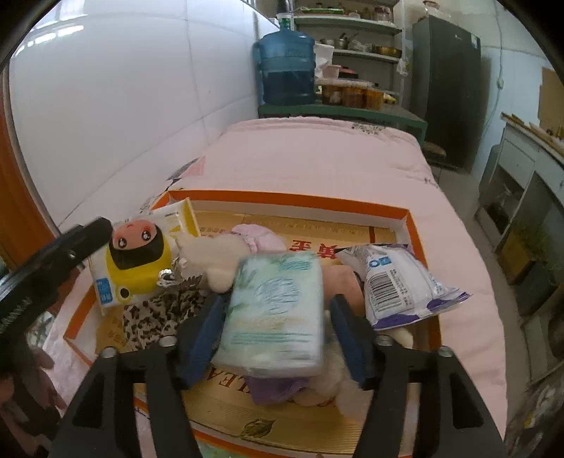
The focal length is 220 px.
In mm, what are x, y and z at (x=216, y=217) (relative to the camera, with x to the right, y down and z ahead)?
(-76, -28, 259)

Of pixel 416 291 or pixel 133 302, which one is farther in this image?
pixel 133 302

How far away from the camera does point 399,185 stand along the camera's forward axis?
0.31m

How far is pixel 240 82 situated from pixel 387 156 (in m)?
0.64

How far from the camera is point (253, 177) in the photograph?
33.8 cm

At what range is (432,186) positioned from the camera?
31.3 cm

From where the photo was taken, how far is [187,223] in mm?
194

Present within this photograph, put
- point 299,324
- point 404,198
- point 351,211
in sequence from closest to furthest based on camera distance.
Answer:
1. point 299,324
2. point 351,211
3. point 404,198

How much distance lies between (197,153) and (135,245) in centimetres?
38.2

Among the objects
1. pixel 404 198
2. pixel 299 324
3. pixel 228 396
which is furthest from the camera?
pixel 404 198

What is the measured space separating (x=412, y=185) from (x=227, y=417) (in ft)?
1.29

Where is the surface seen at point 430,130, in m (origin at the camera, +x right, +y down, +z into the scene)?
(1.355, -0.984, 1.395)

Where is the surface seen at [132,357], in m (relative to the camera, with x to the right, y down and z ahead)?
(-0.058, 0.046, 0.063)

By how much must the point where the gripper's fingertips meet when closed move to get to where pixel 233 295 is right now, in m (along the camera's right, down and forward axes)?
(-0.029, -0.003, 0.000)

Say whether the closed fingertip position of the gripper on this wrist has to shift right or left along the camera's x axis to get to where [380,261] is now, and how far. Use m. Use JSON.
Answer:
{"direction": "right", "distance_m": 0.071}

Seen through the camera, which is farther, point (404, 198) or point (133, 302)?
point (404, 198)

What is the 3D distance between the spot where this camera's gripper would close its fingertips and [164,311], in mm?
90

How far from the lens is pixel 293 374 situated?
0.297 ft

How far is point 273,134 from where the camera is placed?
0.49m

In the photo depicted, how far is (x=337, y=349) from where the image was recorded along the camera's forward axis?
0.351 ft

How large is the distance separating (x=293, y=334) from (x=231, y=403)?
81 mm

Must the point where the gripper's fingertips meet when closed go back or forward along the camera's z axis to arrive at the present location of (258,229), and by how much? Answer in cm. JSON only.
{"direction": "forward", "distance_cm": 5.9}

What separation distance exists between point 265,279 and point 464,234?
0.29 m

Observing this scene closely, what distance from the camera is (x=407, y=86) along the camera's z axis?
139.3cm

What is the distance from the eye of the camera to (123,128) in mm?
265

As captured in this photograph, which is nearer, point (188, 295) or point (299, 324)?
point (299, 324)

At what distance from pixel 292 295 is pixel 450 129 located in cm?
222.9
